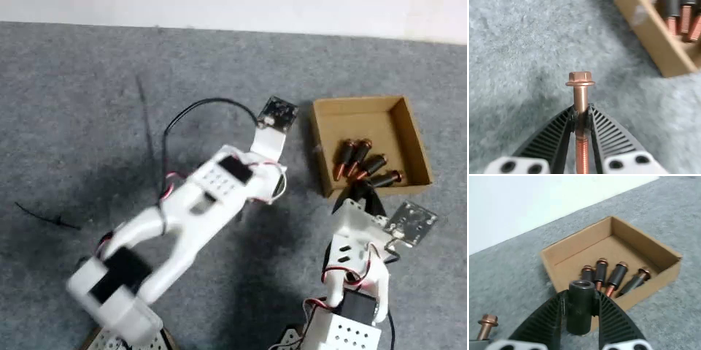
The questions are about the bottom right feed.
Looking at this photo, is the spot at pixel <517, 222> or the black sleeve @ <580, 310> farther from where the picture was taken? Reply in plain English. Of the spot at pixel <517, 222> and the black sleeve @ <580, 310>, the camera is farther from the spot at pixel <517, 222>.
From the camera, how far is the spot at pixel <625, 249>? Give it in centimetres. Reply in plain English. The spot at pixel <625, 249> is at a depth of 28.5 cm.
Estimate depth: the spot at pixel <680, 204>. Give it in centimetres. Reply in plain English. Looking through the camera, the spot at pixel <680, 204> is about 35.1 cm away.
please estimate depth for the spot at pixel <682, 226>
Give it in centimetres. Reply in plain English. Looking through the camera, the spot at pixel <682, 226> is about 29.8 cm away.
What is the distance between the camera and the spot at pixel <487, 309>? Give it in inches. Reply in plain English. The camera is separated from the spot at pixel <487, 309> by 10.5 in.
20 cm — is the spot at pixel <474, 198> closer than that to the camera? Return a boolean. false
